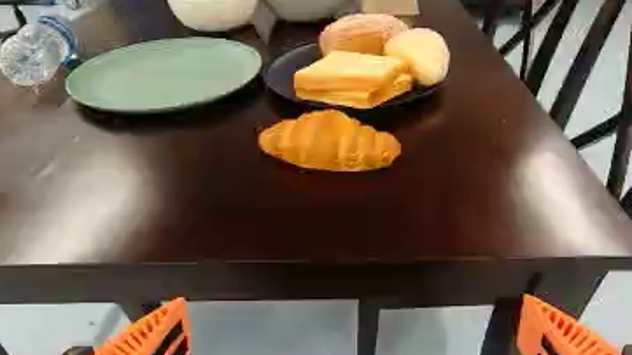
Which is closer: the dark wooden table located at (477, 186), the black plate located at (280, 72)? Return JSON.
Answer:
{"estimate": "dark wooden table"}
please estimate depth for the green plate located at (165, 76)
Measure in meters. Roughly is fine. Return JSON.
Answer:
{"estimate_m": 0.58}
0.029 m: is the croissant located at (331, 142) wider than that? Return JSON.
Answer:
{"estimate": true}
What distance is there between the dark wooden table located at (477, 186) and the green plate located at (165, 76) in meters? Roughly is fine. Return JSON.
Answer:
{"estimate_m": 0.45}
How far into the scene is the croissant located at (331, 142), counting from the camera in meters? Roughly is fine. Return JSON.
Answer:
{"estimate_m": 0.40}
